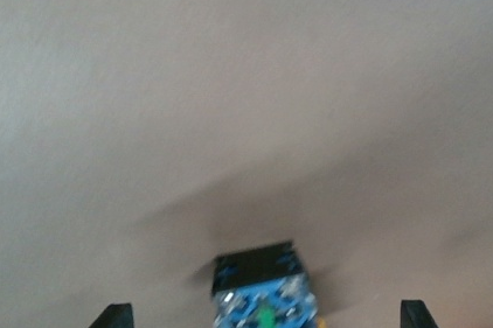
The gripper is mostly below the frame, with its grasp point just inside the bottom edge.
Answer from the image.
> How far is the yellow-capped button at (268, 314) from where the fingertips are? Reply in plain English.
I estimate 4 millimetres.
